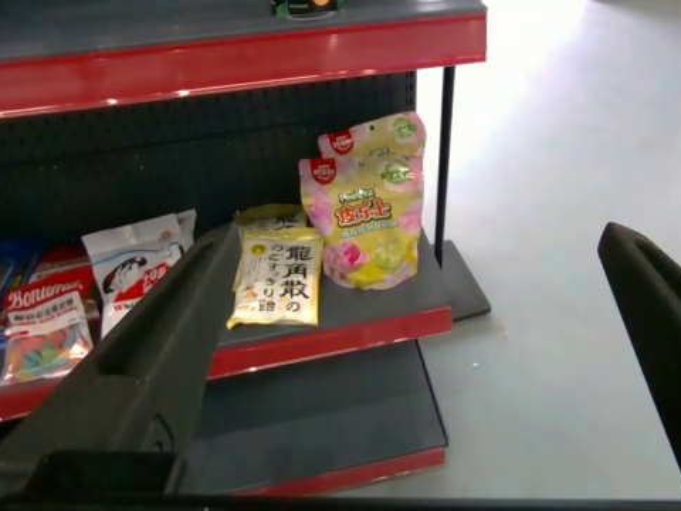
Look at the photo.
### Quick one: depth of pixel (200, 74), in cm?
39.2 centimetres.

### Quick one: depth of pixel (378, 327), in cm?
70.2 centimetres.

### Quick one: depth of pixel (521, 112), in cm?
193.0 centimetres.

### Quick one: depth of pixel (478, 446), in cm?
104.6 centimetres.

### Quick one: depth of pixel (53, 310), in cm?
71.5 centimetres.

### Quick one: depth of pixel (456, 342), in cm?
122.8 centimetres.

